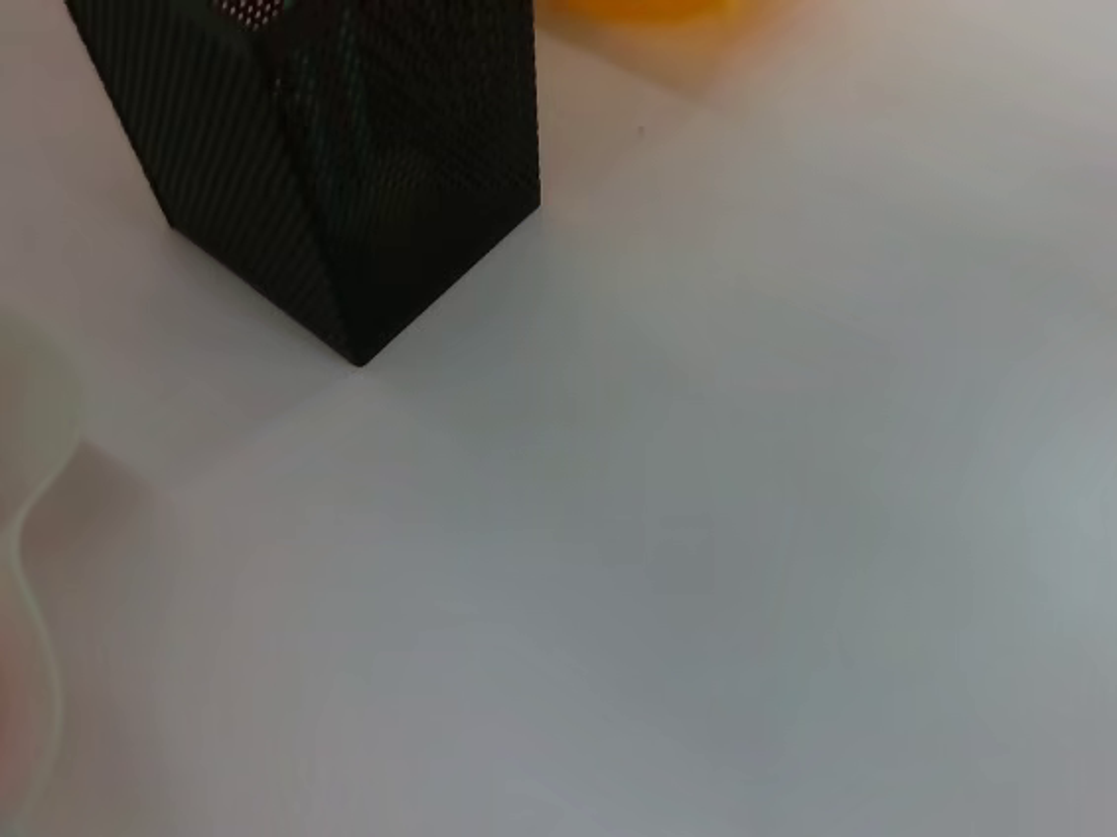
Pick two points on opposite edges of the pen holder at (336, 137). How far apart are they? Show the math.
Physical size ≈ 9.6 cm
Edge pixels: (148, 182), (539, 182)
Apparent size = 539 - 148 = 391 px
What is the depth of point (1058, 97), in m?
0.351
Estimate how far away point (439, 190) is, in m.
0.281
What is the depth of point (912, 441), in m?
0.296
